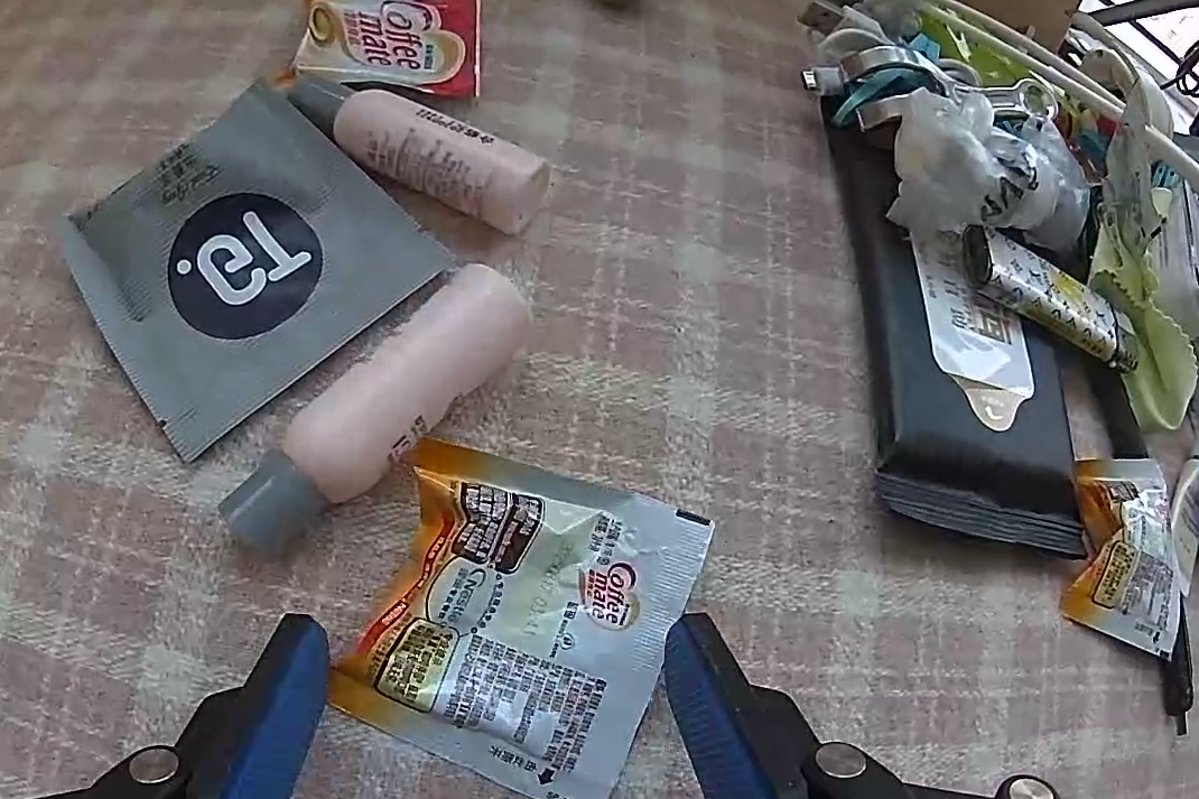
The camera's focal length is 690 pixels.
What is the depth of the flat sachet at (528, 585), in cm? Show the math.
Actual span ≈ 6.1 cm
Endpoints: (460, 767), (569, 479)
Span in pixels = √((569 - 460)² + (767 - 479)²) = 308 px
Depth = focal length × actual span / span in pixels = 690 × 6.1 / 308 = 13.7 cm
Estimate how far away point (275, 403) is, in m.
0.142
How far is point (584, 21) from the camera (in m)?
0.199
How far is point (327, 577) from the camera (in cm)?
13.1
